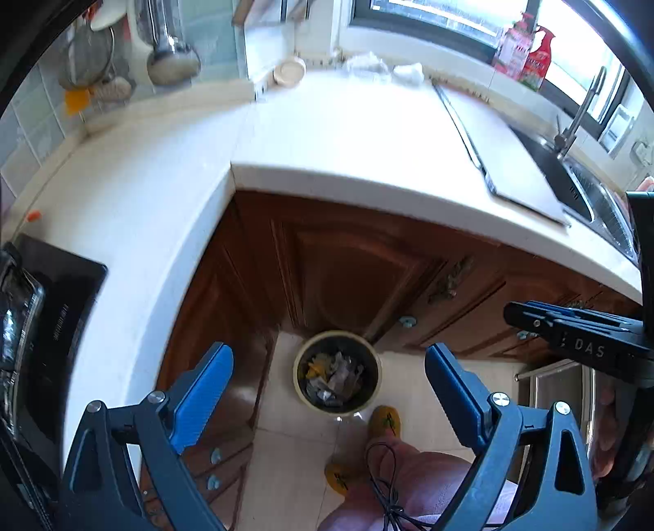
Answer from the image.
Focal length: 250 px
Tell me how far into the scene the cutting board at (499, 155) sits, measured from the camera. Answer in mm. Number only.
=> 285
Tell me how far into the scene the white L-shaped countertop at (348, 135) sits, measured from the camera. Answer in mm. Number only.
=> 273
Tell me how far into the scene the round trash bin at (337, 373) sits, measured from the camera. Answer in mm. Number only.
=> 772
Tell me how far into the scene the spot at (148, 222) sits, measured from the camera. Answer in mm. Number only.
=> 196
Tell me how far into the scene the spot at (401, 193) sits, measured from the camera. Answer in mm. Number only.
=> 247
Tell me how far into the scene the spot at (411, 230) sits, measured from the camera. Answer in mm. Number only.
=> 301
